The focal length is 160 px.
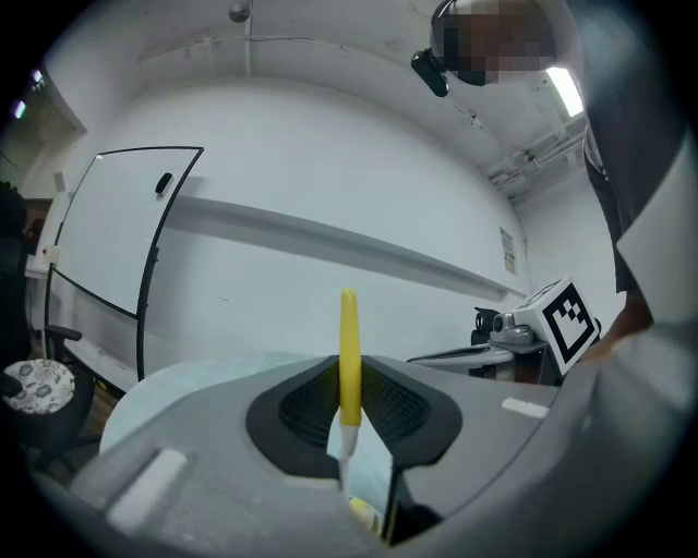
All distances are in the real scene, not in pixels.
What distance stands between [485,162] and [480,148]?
0.27 metres

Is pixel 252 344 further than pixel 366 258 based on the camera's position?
No

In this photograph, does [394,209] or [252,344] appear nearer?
[252,344]

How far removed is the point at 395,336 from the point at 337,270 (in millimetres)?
611

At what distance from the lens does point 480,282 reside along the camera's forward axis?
1.46 metres

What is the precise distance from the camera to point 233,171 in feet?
2.53

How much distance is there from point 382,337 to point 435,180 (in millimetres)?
1431

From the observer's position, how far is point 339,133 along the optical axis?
1.05 meters

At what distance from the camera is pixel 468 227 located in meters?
1.32

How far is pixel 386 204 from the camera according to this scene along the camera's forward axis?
1.04 metres

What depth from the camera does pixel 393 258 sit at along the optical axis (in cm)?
117.8

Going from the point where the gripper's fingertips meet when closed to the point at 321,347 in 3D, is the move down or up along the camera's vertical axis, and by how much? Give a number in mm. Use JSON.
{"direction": "down", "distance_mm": 388}

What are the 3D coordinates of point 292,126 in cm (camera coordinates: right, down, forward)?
(-41.9, -109.9, 94.6)

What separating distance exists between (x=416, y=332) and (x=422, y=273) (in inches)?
18.56

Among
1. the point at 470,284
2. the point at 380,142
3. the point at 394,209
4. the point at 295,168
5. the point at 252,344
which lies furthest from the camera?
the point at 470,284

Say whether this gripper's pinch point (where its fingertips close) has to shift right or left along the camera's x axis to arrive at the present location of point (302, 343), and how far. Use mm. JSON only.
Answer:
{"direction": "left", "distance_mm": 281}

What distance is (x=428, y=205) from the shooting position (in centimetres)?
117.8

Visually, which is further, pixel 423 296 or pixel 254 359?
pixel 423 296

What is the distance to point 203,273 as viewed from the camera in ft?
2.56

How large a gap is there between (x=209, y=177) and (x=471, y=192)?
2362mm

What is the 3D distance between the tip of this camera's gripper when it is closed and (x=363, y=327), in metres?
0.97

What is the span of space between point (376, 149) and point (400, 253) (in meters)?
0.87

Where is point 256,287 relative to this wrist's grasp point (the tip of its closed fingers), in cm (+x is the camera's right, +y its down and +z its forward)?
(-54.0, 2.3, 76.4)

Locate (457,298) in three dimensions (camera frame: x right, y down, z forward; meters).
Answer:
(0.992, 0.221, 1.341)

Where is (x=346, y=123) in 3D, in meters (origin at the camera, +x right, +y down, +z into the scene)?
(-0.024, -1.271, 1.099)

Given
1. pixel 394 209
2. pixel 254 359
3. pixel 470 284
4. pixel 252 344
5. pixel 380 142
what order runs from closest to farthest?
1. pixel 254 359
2. pixel 252 344
3. pixel 394 209
4. pixel 380 142
5. pixel 470 284

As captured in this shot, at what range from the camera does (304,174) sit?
2.964 ft
